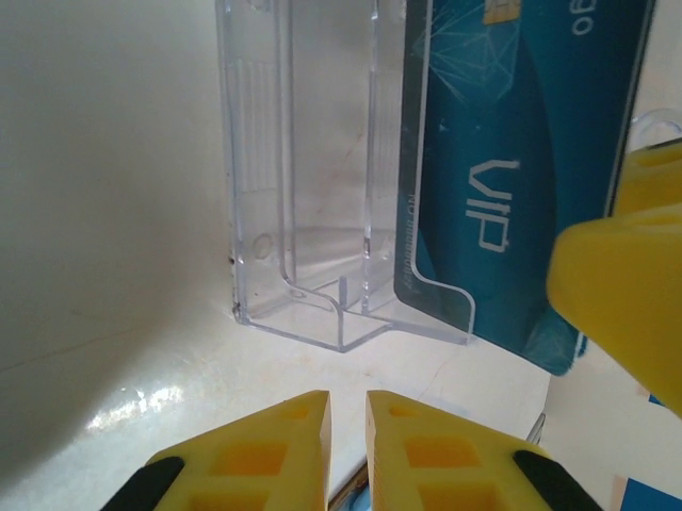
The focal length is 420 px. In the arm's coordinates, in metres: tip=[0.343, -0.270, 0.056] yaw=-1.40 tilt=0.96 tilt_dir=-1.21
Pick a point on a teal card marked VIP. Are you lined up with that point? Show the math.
Teal card marked VIP: at (501, 170)
Spot straight below the gripper: (236, 360)
Gap right in the picture: about 0.033 m
Gap up in the picture: about 0.051 m
Picture right, in the arm's axes = (cos(yaw), sin(yaw)) = (cos(-1.40), sin(-1.40)) = (0.170, -0.985)
Picture up, in the arm's axes = (-sin(yaw), cos(yaw)) = (0.985, 0.170)
Move = gap right * picture right + gap up * picture up = 0.033 * (0.170, -0.985) + 0.051 * (0.985, 0.170) = (0.056, -0.024) m
New position = tip + move = (0.343, -0.270) + (0.056, -0.024) = (0.399, -0.294) m
Distance to move = sqrt(0.056^2 + (-0.024)^2) = 0.061 m
Lined up (within 0.02 m)? 0.061 >= 0.02, so no
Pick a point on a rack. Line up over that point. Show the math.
Rack: at (309, 160)
Spot straight below the gripper: (236, 360)
Gap right in the picture: about 0.032 m
Gap up in the picture: about 0.052 m
Picture right, in the arm's axes = (cos(yaw), sin(yaw)) = (cos(-1.40), sin(-1.40)) = (0.170, -0.985)
Picture up, in the arm's axes = (-sin(yaw), cos(yaw)) = (0.985, 0.170)
Move = gap right * picture right + gap up * picture up = 0.032 * (0.170, -0.985) + 0.052 * (0.985, 0.170) = (0.057, -0.023) m
New position = tip + move = (0.343, -0.270) + (0.057, -0.023) = (0.400, -0.293) m
Distance to move = sqrt(0.057^2 + (-0.023)^2) = 0.061 m
Already lined up (within 0.02 m)? 0.061 >= 0.02, so no
